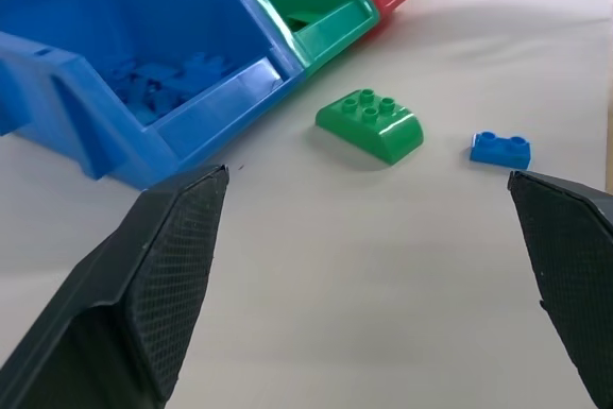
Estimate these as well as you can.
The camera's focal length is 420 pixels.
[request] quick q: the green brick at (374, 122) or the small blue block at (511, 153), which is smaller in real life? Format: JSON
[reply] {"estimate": "small blue block"}
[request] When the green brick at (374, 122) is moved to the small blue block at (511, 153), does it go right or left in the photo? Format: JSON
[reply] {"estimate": "right"}
